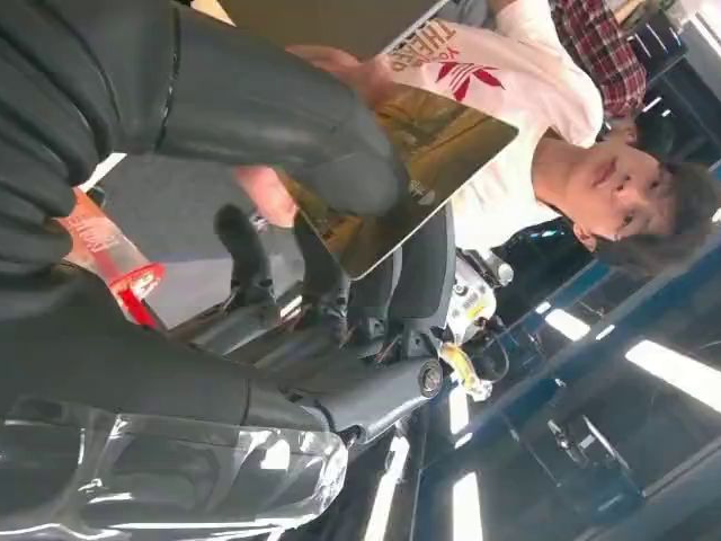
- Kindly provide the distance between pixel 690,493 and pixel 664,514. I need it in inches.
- The distance from pixel 690,493 to pixel 664,514 is 5 in.
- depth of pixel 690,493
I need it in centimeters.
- From the viewpoint of this photo, pixel 690,493 is 183 cm away.
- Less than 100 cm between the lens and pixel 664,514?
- no
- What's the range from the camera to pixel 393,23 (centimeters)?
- The camera sees pixel 393,23 at a depth of 28 cm.
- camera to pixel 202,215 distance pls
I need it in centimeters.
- In this image, the depth of pixel 202,215 is roughly 307 cm.
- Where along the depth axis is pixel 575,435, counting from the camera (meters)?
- Pixel 575,435 lies at roughly 2.03 m from the camera.
